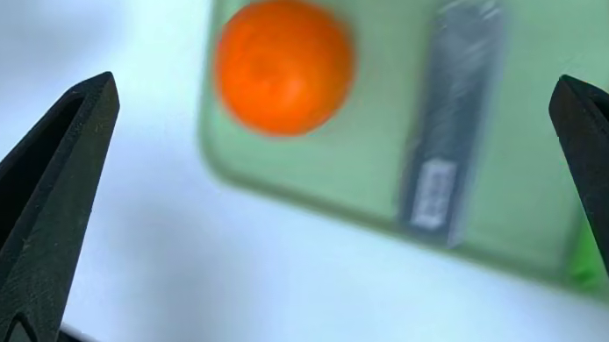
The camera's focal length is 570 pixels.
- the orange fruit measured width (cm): 6.9
